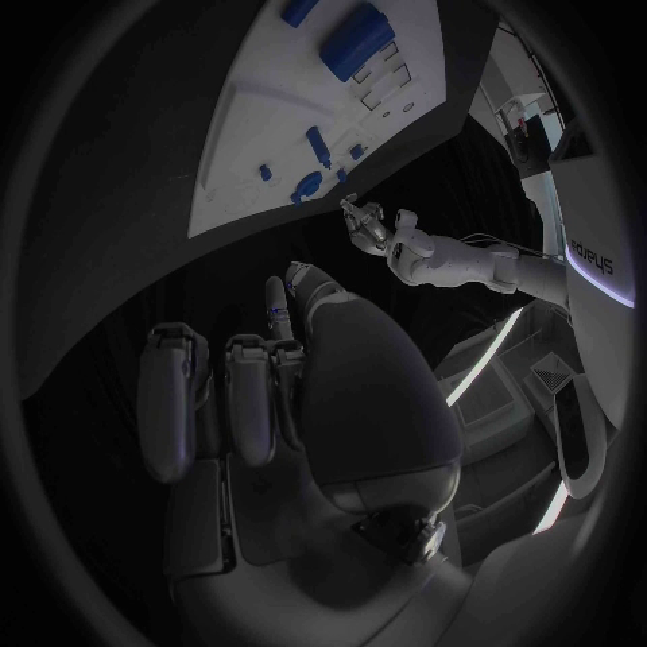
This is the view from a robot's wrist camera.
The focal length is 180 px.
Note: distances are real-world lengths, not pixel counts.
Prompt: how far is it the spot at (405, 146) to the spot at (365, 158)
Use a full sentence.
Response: The actual distance between the spot at (405, 146) and the spot at (365, 158) is close to 14.8cm.

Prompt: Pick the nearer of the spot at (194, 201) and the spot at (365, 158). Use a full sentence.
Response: Measured from the camera, the closer of the spot at (194, 201) and the spot at (365, 158) is the spot at (194, 201).

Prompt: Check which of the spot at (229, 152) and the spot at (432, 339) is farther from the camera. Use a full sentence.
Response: Out of the spot at (229, 152) and the spot at (432, 339), the one further from the camera is the spot at (432, 339).

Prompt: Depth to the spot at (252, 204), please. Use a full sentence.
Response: From the lens, the spot at (252, 204) is about 29.2cm away.

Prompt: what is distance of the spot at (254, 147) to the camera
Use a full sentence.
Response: Seen from the camera, the spot at (254, 147) lies at a depth of 15.4cm.

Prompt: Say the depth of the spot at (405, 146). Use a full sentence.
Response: In camera coordinates, the spot at (405, 146) has a depth of 39.1cm.

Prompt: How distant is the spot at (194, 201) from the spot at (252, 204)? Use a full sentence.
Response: The spot at (194, 201) lies at a distance from the spot at (252, 204) of about 12.8cm.

